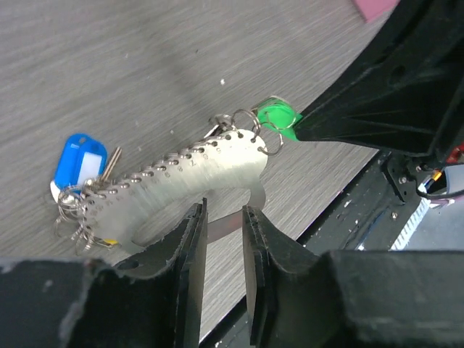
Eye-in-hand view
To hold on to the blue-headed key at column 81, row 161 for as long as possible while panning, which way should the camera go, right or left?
left
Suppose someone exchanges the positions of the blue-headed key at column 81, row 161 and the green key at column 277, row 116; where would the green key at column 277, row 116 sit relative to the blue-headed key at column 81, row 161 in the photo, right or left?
left
